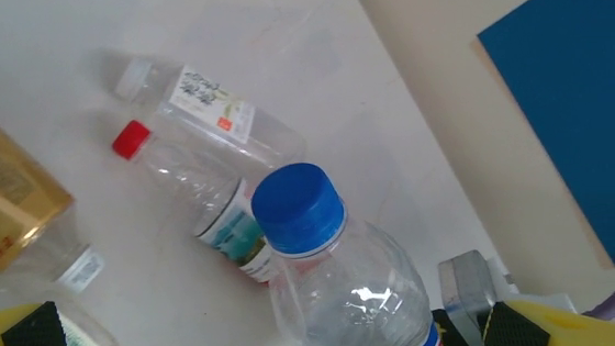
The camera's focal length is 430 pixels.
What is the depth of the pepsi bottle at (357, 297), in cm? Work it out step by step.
Real size ~ 6.4 cm
Edge pixels: (279, 323), (419, 278)
Apparent size = sqrt((419 - 279)**2 + (323 - 278)**2) = 147 px
Depth = focal length * real size / apparent size = 430 * 6.4 / 147 = 18.7 cm
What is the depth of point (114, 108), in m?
0.395
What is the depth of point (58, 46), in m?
0.388
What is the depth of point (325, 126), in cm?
57.1
